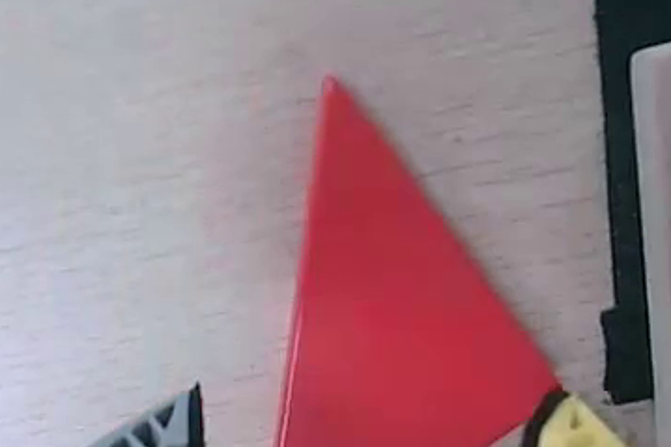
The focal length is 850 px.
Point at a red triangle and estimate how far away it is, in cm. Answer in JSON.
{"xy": [385, 339], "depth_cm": 14.6}
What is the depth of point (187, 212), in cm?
14.2
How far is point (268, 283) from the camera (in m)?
0.146
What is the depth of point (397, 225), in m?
0.140
